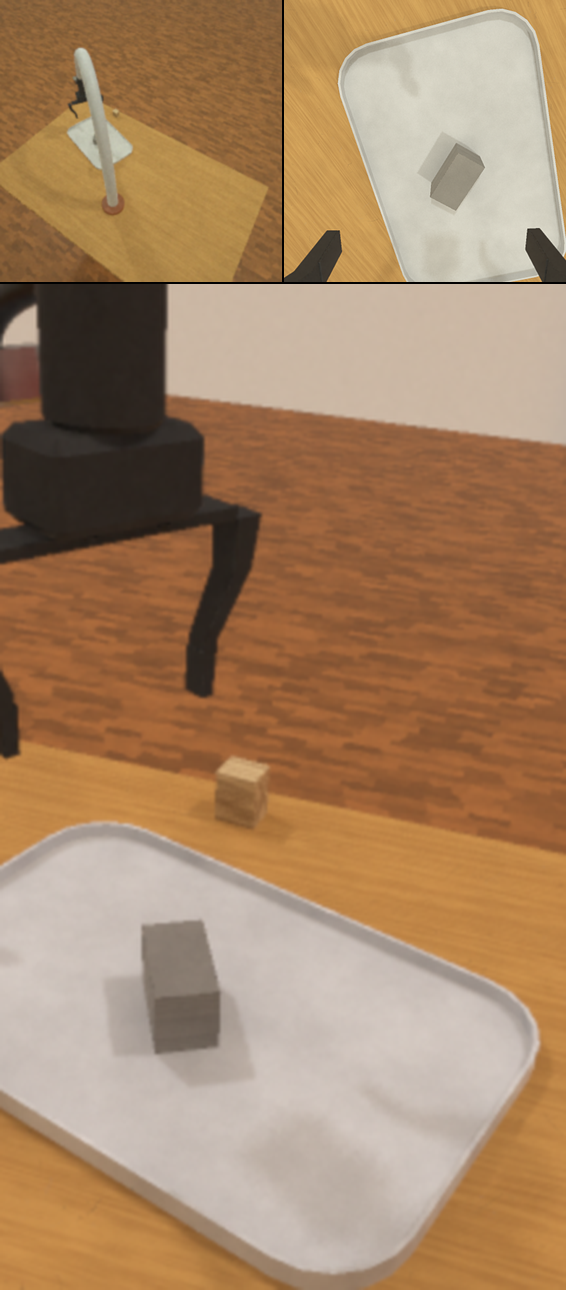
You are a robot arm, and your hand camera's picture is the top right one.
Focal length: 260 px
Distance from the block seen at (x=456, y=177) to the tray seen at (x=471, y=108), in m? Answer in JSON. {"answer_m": 0.074}
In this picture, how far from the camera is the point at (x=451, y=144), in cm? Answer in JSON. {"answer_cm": 27.7}
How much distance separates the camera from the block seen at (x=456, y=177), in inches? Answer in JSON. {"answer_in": 9.8}
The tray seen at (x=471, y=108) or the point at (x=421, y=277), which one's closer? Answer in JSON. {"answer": "tray seen at (x=471, y=108)"}
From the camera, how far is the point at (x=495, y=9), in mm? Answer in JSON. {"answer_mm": 231}
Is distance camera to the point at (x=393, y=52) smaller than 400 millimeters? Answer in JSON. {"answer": true}
